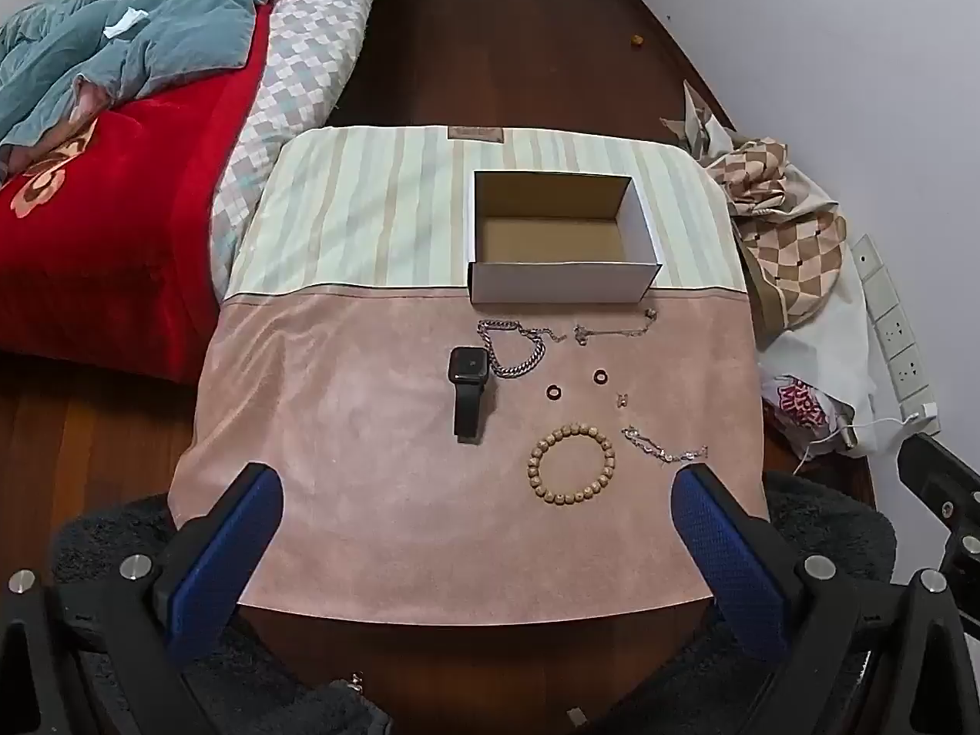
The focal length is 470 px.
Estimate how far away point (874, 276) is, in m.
0.731
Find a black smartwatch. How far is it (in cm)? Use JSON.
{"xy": [469, 391], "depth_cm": 39.1}
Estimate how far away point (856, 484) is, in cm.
74.9
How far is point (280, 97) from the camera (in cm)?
63.1
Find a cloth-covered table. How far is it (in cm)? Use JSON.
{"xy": [348, 422], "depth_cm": 42.0}
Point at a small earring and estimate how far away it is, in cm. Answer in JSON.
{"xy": [622, 399], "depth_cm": 43.0}
